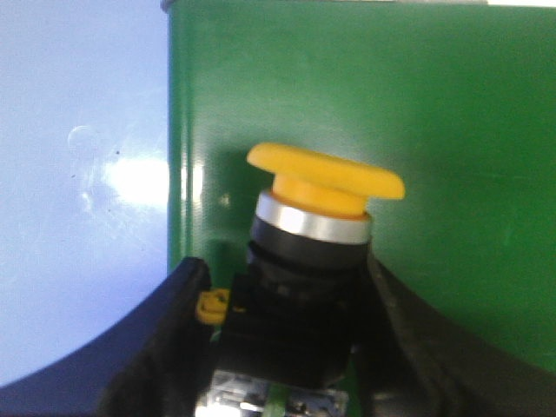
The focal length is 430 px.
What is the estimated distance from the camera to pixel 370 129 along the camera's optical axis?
141 mm

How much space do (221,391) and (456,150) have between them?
103 millimetres

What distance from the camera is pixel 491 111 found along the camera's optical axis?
0.14 meters

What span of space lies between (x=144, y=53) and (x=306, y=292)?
0.11 m

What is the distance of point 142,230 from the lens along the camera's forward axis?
0.16 meters

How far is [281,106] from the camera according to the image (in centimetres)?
13.9

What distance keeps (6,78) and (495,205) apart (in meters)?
0.18

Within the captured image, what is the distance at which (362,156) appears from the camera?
0.14 metres

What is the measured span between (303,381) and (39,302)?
117mm

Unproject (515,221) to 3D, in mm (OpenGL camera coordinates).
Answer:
(79, -10, -144)

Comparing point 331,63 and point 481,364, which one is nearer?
point 481,364

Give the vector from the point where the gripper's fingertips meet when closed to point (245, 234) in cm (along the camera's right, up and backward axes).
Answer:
(-1.0, 1.9, -2.4)

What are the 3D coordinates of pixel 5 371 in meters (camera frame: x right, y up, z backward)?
(-0.103, -0.068, -0.162)

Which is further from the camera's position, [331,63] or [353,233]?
[331,63]

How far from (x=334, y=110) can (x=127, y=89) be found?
0.248 feet

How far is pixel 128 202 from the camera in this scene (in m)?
0.16

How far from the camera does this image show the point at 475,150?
0.14 m

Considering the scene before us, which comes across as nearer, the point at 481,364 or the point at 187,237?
the point at 481,364

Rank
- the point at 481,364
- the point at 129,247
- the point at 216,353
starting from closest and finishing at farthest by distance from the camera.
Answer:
the point at 481,364
the point at 216,353
the point at 129,247

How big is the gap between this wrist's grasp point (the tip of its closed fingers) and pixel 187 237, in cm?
4.2

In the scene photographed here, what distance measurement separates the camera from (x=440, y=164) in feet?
0.47

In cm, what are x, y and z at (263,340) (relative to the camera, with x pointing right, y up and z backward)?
(-0.3, -3.3, -9.4)

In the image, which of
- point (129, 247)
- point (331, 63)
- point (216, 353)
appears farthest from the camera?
point (129, 247)

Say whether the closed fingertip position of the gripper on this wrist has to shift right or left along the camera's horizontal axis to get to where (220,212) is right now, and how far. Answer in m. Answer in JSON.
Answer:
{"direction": "left", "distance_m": 0.019}

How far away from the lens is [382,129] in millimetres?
141

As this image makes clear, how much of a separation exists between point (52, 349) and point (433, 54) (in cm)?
17.3

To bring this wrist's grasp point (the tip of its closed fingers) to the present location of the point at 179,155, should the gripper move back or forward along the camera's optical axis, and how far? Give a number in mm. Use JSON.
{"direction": "forward", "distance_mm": 24}
